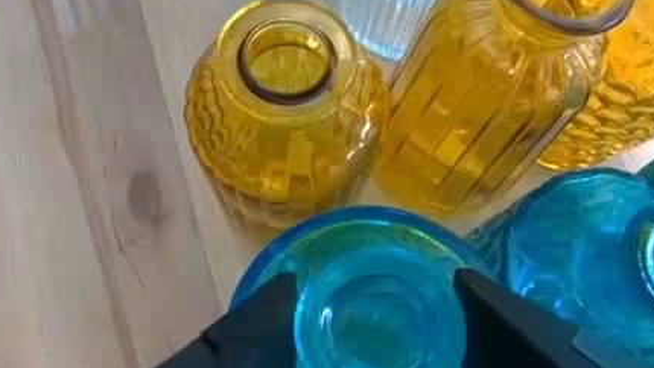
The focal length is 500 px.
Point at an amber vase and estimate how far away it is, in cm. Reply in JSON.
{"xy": [285, 92], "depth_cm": 12.6}
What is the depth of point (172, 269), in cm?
24.6
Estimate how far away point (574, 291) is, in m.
0.122
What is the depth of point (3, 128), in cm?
25.9
